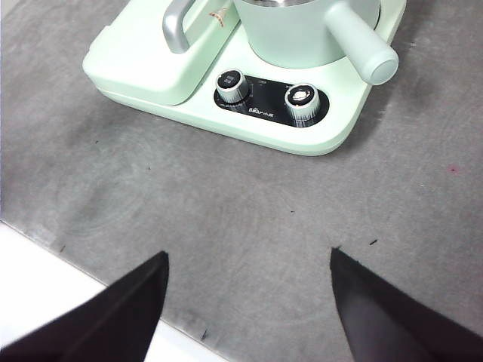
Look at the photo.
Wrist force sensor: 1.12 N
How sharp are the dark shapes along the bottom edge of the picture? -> Blurry and out of focus
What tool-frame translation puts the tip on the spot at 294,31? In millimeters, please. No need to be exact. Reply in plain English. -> Reaching the spot at 294,31 means the fingers travel 45 millimeters right, 87 millimeters up and 257 millimeters forward.
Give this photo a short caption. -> Pale green cooking appliance on a grey surface
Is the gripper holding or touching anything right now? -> No, the gripper's fingers are open with nothing between them.
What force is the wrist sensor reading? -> 1.12 N
